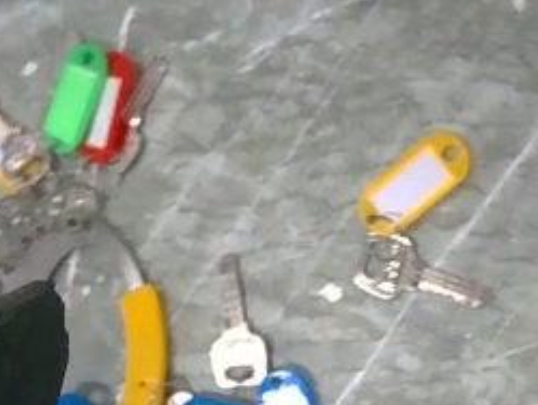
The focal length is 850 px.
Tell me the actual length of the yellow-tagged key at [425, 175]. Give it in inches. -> About 1.9 inches, I think.
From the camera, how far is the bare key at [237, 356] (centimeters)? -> The camera is 34.2 centimeters from the bare key at [237, 356].
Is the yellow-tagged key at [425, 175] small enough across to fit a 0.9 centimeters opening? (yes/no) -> no
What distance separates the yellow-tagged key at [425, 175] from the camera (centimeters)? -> I'd say 32.1 centimeters.
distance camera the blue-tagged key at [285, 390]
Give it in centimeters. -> The blue-tagged key at [285, 390] sits about 33.7 centimeters away.
